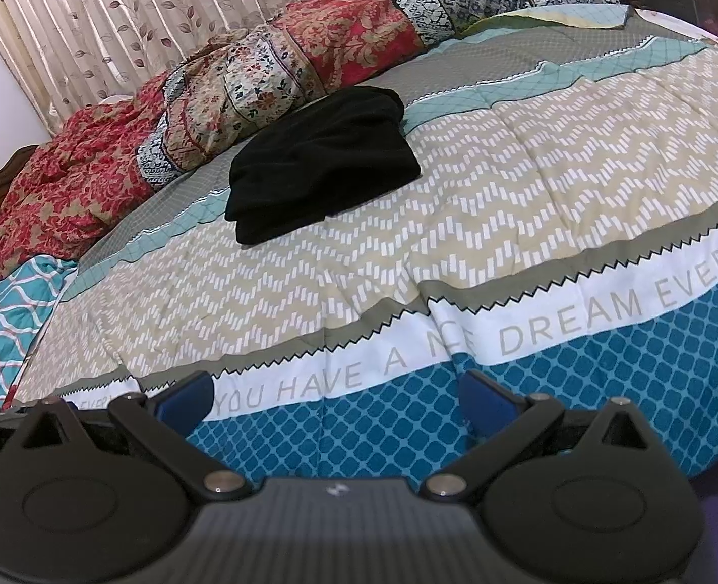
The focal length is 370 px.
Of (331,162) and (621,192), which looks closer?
(621,192)

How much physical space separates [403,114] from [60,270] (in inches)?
33.36

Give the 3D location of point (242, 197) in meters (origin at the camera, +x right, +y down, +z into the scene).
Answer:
(-0.126, -0.103, 0.388)

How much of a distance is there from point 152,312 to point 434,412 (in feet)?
1.12

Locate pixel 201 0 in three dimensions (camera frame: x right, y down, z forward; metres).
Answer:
(-0.516, -0.990, 0.913)

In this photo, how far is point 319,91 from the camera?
65.1cm

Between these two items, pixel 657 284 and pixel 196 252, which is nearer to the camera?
pixel 657 284

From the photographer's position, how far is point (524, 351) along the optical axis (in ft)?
0.64

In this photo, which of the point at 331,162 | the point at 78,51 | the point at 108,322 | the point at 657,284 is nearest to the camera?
the point at 657,284

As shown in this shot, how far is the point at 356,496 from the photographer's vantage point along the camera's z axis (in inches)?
2.15

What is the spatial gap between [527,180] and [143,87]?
1139mm

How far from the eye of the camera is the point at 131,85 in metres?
1.09

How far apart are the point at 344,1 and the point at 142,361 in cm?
71.6

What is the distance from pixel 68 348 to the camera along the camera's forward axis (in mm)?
464

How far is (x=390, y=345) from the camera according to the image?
0.23 metres

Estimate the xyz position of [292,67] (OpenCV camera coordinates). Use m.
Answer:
(-0.119, -0.418, 0.607)

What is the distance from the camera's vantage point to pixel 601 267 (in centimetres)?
19.6

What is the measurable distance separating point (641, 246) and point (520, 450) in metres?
0.20

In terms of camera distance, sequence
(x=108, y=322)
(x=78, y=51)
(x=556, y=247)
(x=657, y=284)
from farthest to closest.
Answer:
(x=78, y=51)
(x=108, y=322)
(x=556, y=247)
(x=657, y=284)

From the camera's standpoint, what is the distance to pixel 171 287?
1.370 ft

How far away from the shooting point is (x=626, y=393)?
14.8cm

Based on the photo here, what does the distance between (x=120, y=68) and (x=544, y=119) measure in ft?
4.76

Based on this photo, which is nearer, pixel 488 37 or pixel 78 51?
pixel 488 37
